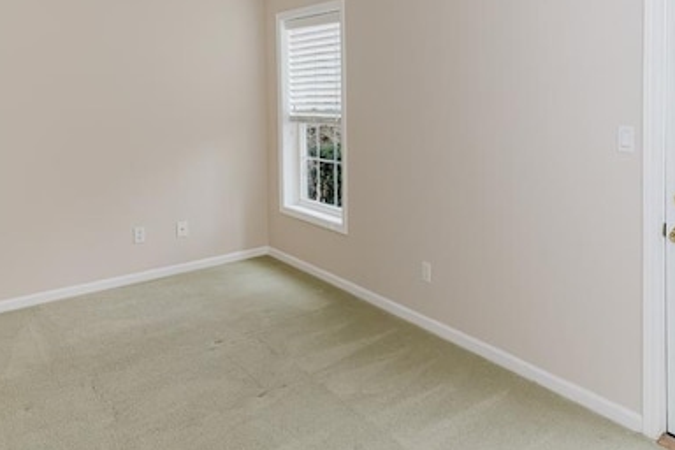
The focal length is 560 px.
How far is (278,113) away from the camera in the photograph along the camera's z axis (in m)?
5.16

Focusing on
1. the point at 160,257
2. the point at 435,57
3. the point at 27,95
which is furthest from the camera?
the point at 160,257

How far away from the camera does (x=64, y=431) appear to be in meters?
2.76

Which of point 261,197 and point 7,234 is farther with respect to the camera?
point 261,197

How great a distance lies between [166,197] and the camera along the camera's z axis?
4.91m

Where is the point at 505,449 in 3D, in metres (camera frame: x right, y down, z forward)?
(0.71, 0.93, 2.35)

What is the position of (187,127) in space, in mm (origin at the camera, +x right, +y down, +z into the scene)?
(-1247, -837, 4927)

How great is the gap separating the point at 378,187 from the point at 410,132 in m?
0.53

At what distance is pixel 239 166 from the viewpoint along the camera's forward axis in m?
5.28

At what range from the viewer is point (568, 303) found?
2666 millimetres

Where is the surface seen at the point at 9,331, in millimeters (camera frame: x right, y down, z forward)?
(-2058, 660, 3964)

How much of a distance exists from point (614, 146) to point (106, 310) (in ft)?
11.6

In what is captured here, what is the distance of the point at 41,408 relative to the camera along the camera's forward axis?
9.78ft

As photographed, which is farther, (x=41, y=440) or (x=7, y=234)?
(x=7, y=234)

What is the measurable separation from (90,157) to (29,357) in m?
1.59

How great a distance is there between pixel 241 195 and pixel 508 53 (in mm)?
3145

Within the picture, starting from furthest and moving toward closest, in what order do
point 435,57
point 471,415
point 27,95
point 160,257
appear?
point 160,257 → point 27,95 → point 435,57 → point 471,415

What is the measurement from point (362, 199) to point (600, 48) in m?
2.14

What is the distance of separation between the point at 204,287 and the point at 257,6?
2.52m

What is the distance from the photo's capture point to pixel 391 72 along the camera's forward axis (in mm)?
3690

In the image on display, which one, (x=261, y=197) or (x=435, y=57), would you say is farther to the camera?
(x=261, y=197)

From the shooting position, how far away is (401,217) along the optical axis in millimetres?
3772

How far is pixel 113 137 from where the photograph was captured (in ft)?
15.1
